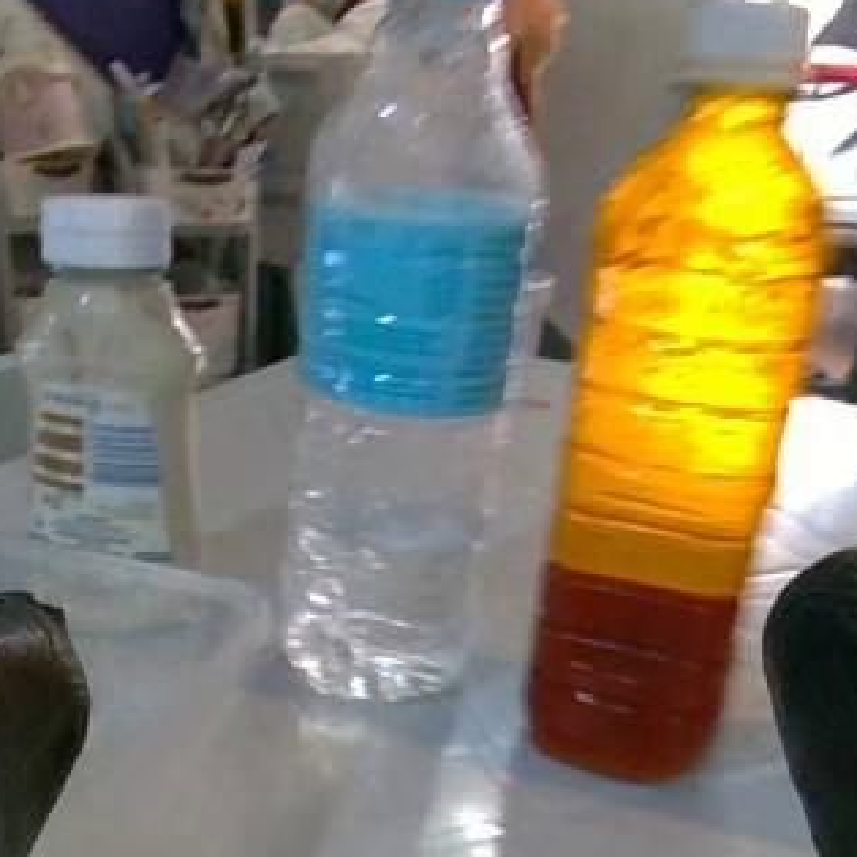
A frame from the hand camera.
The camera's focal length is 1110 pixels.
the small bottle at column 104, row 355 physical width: 2.1 inches
